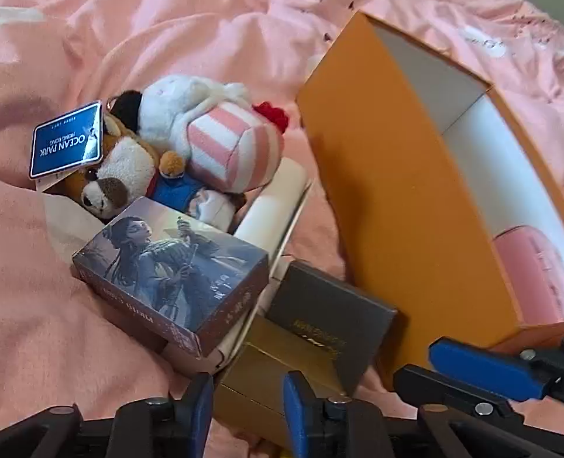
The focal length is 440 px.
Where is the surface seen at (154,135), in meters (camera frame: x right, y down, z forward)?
(-0.082, -0.062, 0.275)

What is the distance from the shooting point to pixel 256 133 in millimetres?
258

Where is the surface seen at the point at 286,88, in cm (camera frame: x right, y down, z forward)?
(0.6, -14.1, 42.4)

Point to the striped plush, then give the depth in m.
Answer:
(226,145), 0.257 m

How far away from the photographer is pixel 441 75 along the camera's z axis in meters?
0.441

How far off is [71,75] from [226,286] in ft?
0.765

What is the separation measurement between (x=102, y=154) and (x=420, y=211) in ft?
0.656

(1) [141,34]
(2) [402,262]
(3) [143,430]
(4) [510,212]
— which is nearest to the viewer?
(3) [143,430]

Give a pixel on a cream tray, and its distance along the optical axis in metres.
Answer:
(279, 221), 0.279 metres

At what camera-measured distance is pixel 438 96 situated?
46.8 centimetres

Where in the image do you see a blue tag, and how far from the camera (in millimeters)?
(66, 147), 244 millimeters

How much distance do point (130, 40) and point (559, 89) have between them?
3.103ft

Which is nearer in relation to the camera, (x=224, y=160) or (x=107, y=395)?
(x=107, y=395)

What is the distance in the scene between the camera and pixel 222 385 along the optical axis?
0.201 meters

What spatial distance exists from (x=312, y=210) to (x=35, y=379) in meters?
0.255

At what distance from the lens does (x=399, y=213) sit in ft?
0.962

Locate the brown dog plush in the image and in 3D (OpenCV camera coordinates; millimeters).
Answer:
[115,175], at (-96, -33, 242)

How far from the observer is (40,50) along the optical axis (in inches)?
10.62

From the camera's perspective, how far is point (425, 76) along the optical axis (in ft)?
1.439

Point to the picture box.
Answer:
[174,271]

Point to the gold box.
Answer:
(276, 385)

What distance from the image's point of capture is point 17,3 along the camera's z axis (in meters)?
0.350

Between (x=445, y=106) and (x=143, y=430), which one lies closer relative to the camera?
(x=143, y=430)
